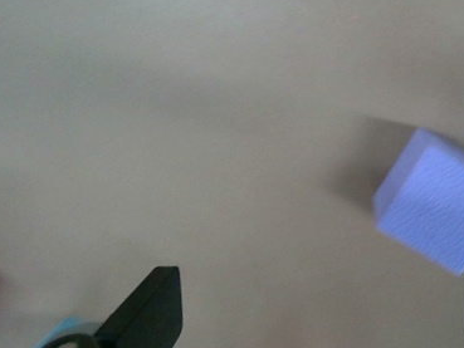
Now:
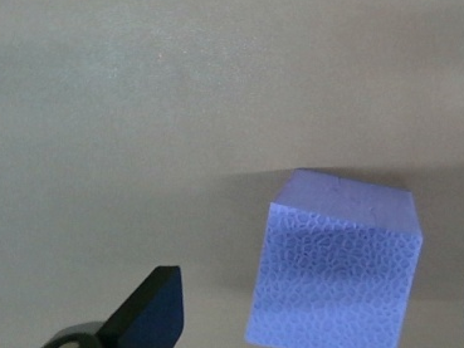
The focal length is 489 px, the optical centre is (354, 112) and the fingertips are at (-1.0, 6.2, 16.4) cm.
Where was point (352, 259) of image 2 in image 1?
out of view
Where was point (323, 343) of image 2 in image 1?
[426, 244]
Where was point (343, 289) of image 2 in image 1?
[453, 213]
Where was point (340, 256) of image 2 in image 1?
[458, 192]
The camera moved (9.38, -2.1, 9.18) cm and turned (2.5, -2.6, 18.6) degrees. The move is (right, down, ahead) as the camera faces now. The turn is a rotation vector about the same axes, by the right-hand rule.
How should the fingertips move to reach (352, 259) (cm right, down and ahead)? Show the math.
Match in image 1: out of view, so can't triangulate
Depth ≈ 19.0 cm
Right of the camera = (x - centre x) * depth / focal length = (352 - 354) * 19.0 / 489 = -0.1 cm
Down from the camera = (y - centre y) * depth / focal length = (259 - 112) * 19.0 / 489 = 5.7 cm
Offset = (right, down, depth) - fingertips = (-0.1, 5.7, 19.0) - (-1.0, 6.2, 16.4) = (0.9, -0.5, 2.6) cm
Between the fingers? no
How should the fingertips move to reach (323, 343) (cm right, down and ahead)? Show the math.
Match in image 1: (426, 244)
Lens distortion: small
With the camera's turn undone = (426, 244) rotated by (-2.5, 2.6, -18.6) degrees = (492, 234)
Disparity in x = 492 - 323 = 169 px
Pixels from centre = 492 - 354 = 138 px
Depth = (focal length * move right - pixels from centre * move ahead) / disparity = (489 * 9.38 - 138 * 9.18) / 169 = (4586.82 - 1266.84) / 169 = 3319.98 / 169 = 19.6 cm
Right of the camera ≈ -1.3 cm
Down from the camera ≈ 9.4 cm
Offset = (right, down, depth) - fingertips = (-1.3, 9.4, 19.6) - (-1.0, 6.2, 16.4) = (-0.3, 3.2, 3.2) cm
Between the fingers? no
